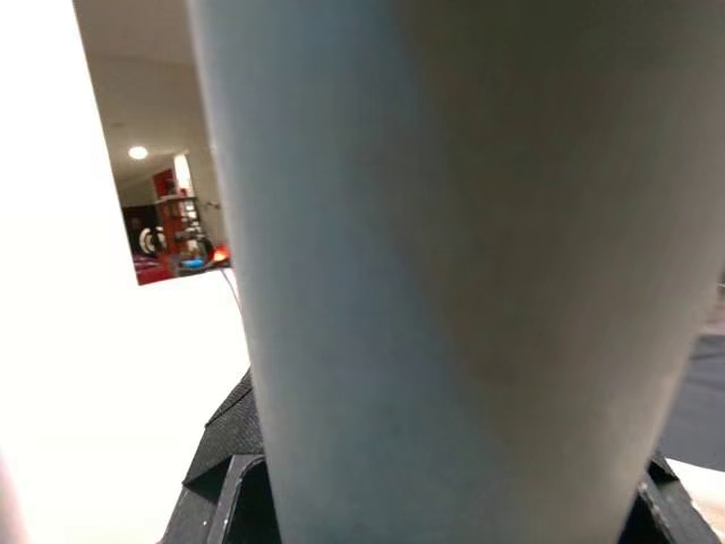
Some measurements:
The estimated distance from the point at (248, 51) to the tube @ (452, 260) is thirty-two millimetres.
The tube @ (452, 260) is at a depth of fifty-one millimetres.
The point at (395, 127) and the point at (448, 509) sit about forty-nine millimetres from each other.
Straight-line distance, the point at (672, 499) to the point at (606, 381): thirty millimetres.
